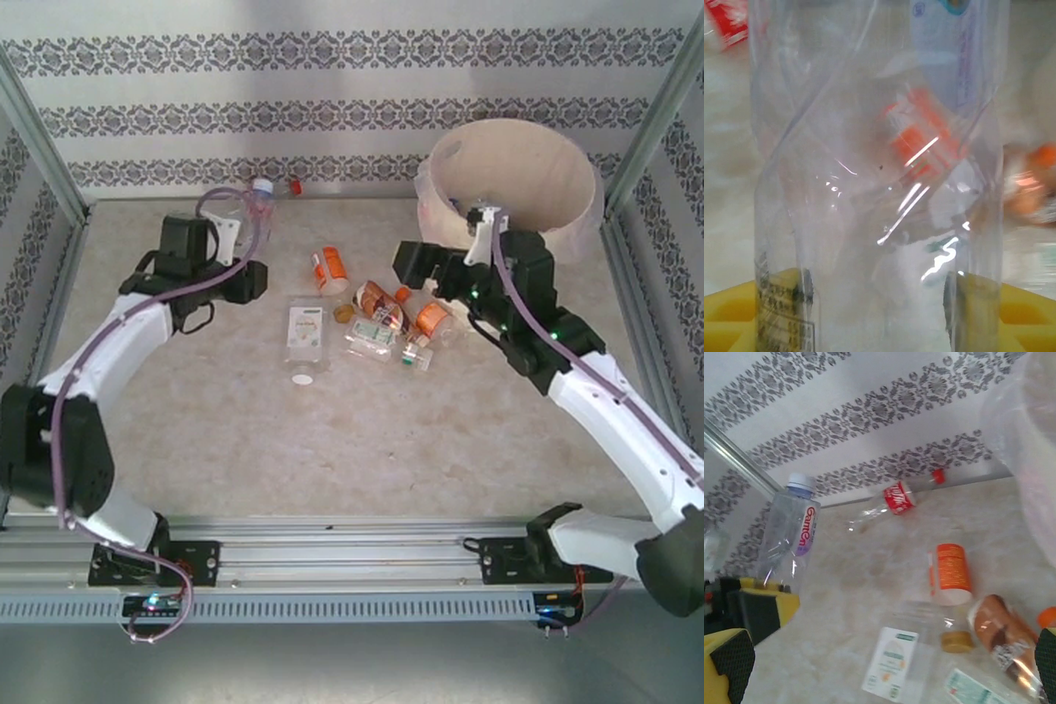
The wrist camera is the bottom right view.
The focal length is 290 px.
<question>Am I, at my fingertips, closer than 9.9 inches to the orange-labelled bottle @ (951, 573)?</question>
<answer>No</answer>
